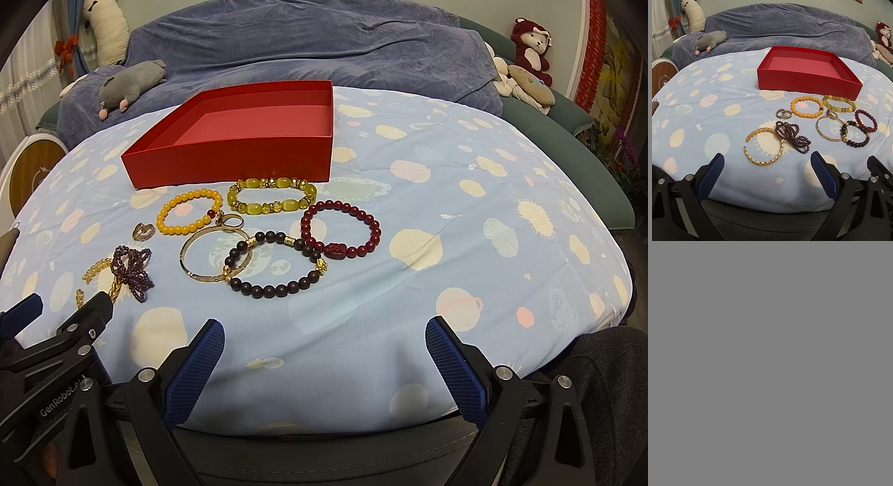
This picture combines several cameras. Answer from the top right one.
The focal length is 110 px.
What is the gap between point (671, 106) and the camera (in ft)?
0.775

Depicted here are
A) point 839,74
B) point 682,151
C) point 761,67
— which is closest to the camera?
point 682,151

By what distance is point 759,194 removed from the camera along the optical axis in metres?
0.118

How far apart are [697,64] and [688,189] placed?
2.070 ft

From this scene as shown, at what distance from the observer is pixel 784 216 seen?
106mm

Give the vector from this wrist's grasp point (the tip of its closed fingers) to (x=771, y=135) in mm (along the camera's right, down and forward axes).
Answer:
(5, -11, 45)

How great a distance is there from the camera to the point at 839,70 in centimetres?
30.6

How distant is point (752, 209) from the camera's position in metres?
0.113

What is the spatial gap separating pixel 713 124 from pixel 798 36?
1.311 m

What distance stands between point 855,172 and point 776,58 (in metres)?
0.420

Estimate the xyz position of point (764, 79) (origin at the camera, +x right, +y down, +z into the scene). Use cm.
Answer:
(-1.6, -8.8, 23.0)

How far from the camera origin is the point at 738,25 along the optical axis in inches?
39.10

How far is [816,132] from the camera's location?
0.577 ft

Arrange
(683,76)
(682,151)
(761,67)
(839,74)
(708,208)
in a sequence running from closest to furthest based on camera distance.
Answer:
(708,208), (682,151), (761,67), (839,74), (683,76)

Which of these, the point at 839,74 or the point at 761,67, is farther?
the point at 839,74

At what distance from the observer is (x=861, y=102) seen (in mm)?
225

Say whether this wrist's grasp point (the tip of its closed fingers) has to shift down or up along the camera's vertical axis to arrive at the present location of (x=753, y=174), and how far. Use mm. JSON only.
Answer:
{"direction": "down", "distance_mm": 36}

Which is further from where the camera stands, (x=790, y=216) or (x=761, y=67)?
(x=761, y=67)

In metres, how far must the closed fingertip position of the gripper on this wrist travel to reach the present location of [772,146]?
0.034

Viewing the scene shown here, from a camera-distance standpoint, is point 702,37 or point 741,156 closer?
point 741,156

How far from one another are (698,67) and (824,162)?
1.951 feet

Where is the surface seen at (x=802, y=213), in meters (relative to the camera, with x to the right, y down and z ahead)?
(0.041, 0.120, 0.107)

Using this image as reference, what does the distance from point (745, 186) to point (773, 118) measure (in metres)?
0.119

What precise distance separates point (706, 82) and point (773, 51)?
27.1 cm

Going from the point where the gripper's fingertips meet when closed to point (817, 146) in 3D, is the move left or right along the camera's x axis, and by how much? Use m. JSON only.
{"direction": "right", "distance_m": 0.075}

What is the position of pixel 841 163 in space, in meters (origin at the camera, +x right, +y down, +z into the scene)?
(0.102, 0.062, 0.138)

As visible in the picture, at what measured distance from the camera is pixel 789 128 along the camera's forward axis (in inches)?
6.94
